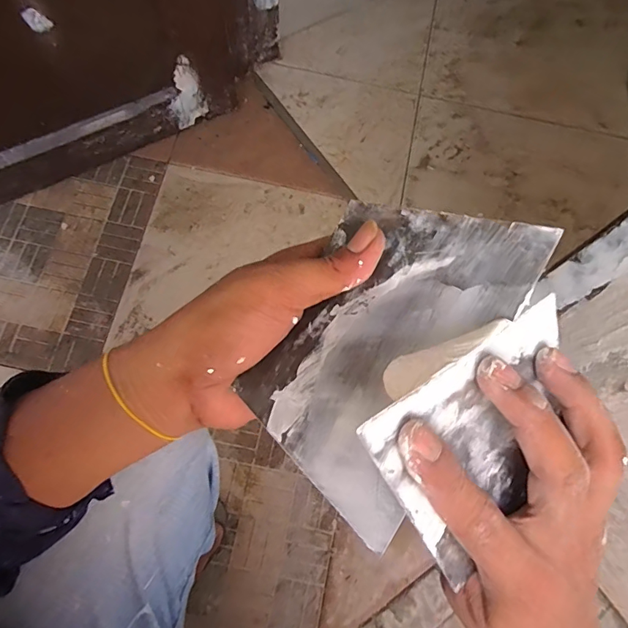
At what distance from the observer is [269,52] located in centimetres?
83.4

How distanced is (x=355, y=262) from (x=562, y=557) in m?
0.151

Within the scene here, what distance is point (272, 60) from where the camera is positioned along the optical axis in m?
0.854

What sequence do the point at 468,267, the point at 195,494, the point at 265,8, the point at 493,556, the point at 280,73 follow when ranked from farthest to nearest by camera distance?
the point at 280,73, the point at 265,8, the point at 195,494, the point at 468,267, the point at 493,556

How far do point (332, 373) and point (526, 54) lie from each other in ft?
3.085

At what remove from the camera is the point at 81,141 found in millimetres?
740

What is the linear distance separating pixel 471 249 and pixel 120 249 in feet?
2.228

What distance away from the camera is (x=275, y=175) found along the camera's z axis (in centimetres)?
81.6

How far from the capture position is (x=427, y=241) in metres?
0.222

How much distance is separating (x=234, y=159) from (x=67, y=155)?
0.269m

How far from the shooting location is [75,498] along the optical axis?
0.277 m

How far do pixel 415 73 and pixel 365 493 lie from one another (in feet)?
2.859

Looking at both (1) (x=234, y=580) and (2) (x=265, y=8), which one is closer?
(1) (x=234, y=580)

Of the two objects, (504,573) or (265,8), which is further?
(265,8)

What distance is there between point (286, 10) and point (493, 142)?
0.438 meters

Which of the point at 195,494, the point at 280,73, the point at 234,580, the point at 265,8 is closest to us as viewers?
the point at 195,494

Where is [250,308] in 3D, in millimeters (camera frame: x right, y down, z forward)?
(-28, -2, 205)

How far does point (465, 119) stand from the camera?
0.838 meters

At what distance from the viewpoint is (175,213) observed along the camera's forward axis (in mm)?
786

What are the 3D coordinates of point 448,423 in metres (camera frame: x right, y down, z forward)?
(0.053, 0.043, 0.183)

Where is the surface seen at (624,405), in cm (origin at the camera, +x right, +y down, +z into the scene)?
(27.3, 8.0, 40.8)

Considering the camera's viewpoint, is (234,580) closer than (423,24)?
Yes

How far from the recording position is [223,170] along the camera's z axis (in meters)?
0.816
